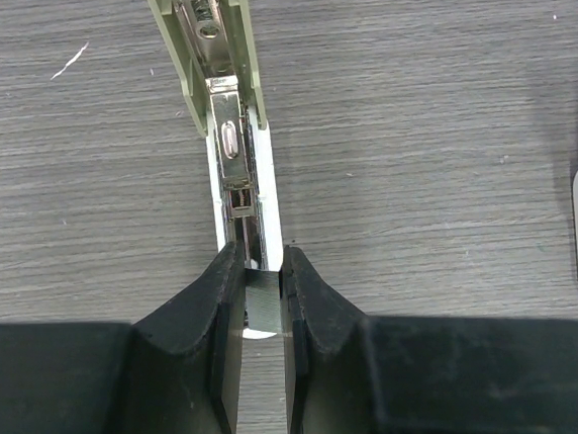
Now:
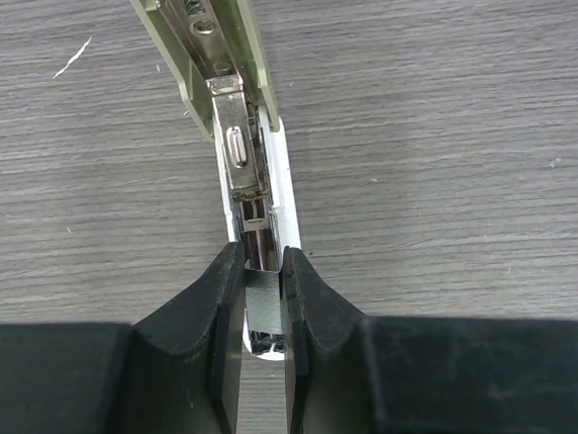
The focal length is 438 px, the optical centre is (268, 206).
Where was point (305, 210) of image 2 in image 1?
[287, 202]
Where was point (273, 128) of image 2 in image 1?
[261, 126]
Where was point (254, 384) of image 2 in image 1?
[241, 363]
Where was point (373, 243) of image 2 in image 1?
[349, 230]
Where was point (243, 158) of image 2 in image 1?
[235, 150]
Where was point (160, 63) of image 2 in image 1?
[154, 67]
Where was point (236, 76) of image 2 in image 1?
[233, 77]
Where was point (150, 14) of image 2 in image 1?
[165, 18]
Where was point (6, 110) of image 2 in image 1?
[4, 109]
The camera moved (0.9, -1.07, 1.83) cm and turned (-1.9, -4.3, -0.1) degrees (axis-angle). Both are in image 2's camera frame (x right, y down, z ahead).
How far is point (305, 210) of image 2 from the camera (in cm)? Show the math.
In image 1: (287, 202)
Lens distortion: small
Without the rotation = (287, 202) rotated by (1.9, 4.3, 0.1) degrees = (320, 187)
Disparity in y = 187 − 210 = -23 px
Pixels from centre = 187 − 206 = -19 px
Depth = (focal length × move down − pixels from centre × move ahead) ÷ disparity = (438 × (-1.07) − (-19) × 1.83) ÷ (-23) = (-468.66 − (-34.77)) ÷ (-23) = -433.89 ÷ (-23) = 18.9 cm
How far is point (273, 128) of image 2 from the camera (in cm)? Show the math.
In image 1: (261, 126)
Lens distortion: small
Without the rotation = (261, 126) rotated by (1.9, 4.3, 0.1) degrees = (294, 111)
Disparity in x = 294 − 273 = 21 px
Pixels from centre = 294 − 268 = 26 px
Depth = (focal length × move right − pixels from centre × move ahead) ÷ disparity = (438 × 0.9 − 26 × 1.83) ÷ 21 = (394.2 − 47.58) ÷ 21 = 346.62 ÷ 21 = 16.5 cm
